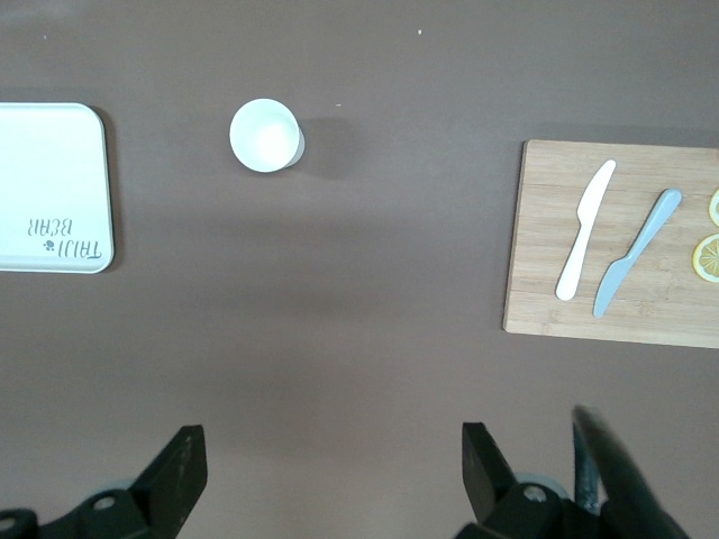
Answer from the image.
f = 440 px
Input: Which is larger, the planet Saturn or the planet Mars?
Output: Saturn
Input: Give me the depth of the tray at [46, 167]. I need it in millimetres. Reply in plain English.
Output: The depth is 572 mm.
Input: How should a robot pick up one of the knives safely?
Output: Grip it by the handle and keep the blade pointed away from people.
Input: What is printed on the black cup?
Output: The cup is white, with no visible print
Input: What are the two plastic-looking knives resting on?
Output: A wooden board
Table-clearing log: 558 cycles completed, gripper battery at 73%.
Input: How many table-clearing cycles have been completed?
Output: The log shows 558 cycles completed.
